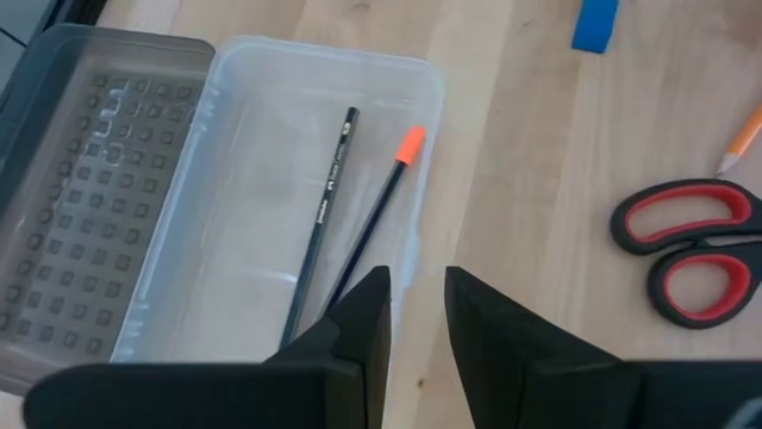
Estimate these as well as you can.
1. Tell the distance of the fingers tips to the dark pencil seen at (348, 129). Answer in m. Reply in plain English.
Straight-line range from the fingertips to the dark pencil seen at (348, 129): 0.147 meters.
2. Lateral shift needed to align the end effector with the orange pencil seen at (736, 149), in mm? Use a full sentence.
The sideways correction needed to align the end effector with the orange pencil seen at (736, 149) is 182 millimeters right.
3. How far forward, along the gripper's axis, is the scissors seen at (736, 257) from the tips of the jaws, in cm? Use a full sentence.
In the pointing direction, the distance still to close between the jaws and the scissors seen at (736, 257) is 7.6 centimeters.
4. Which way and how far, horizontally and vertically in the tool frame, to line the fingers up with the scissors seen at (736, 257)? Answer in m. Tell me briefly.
It's 0.165 meters right and 0.028 meters down.
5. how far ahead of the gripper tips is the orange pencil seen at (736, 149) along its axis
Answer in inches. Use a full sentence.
For the fingertips to be even with the orange pencil seen at (736, 149), the arm must advance 4.5 inches.
